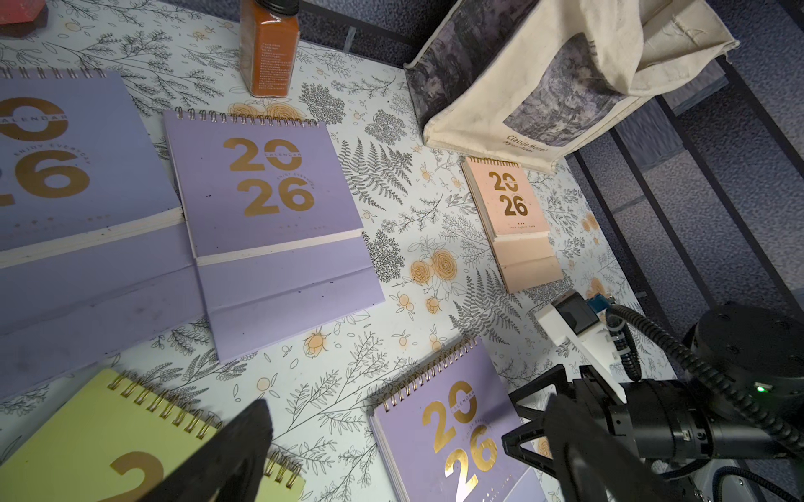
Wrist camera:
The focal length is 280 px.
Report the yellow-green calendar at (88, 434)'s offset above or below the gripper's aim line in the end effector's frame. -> Down by 8.0 cm.
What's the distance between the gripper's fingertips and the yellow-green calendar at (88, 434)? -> Roughly 21.0 cm.
